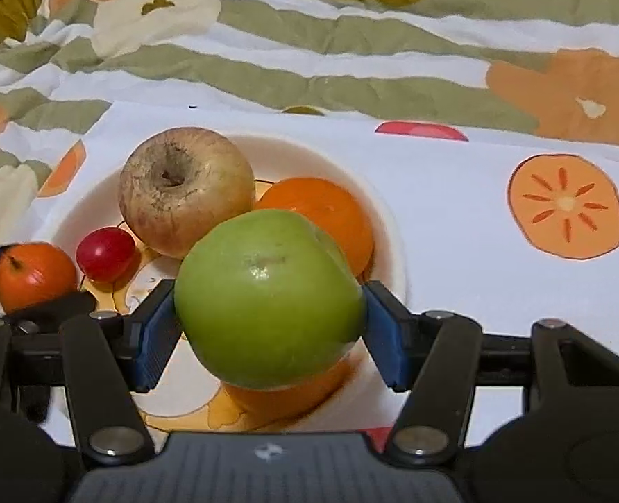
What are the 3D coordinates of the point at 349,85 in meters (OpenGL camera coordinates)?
(0.055, 0.219, -0.664)

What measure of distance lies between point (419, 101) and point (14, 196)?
1.788 feet

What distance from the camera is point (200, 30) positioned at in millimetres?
738

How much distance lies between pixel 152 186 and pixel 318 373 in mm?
162

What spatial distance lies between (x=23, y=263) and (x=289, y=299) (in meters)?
0.137

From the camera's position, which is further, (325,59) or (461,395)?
(325,59)

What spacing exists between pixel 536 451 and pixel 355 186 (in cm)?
23.1

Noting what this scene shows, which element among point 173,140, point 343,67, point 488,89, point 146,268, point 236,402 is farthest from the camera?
point 343,67

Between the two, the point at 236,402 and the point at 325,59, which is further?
the point at 325,59

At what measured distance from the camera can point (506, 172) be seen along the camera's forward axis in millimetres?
320

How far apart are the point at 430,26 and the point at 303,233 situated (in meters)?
0.692

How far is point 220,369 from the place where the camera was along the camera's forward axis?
0.124m

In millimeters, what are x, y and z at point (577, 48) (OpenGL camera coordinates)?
(400, 279, -643)

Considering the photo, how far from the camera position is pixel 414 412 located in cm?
7.1

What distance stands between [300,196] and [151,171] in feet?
0.255

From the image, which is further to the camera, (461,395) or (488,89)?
(488,89)

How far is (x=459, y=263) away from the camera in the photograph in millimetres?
286

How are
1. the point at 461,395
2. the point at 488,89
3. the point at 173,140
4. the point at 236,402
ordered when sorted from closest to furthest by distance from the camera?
1. the point at 461,395
2. the point at 236,402
3. the point at 173,140
4. the point at 488,89

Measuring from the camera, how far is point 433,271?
28.6cm

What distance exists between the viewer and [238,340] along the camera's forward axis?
0.385ft

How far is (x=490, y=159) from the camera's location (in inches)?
12.91

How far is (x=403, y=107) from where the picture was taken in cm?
62.4

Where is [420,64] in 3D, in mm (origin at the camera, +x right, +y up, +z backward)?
(154, 249, -658)
